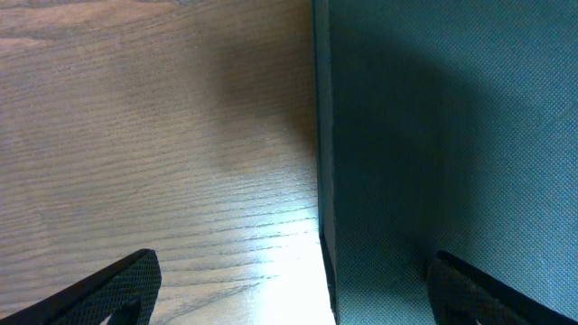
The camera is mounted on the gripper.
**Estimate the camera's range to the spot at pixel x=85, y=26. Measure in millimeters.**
179 millimeters.

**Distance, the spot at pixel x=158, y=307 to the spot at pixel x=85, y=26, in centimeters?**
18.7 centimeters.

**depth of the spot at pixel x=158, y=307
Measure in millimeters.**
198 millimeters.

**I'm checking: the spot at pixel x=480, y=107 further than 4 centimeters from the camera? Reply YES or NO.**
YES.

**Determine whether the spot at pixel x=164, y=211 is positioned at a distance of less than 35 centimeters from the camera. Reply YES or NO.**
YES.

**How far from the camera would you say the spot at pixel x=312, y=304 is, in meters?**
0.194 meters.

